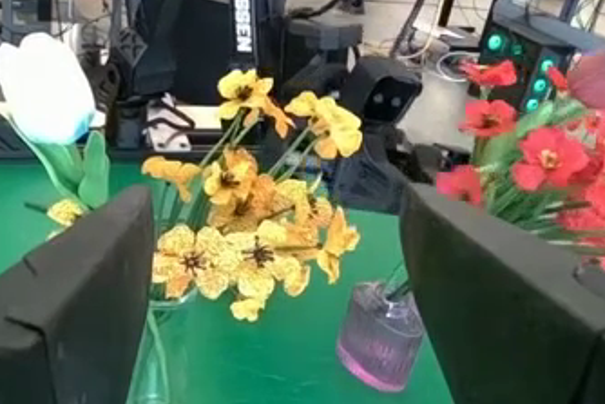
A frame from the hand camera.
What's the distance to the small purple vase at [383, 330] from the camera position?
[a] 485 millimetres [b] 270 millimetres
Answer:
a
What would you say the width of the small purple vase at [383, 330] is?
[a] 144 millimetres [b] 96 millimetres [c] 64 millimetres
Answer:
c
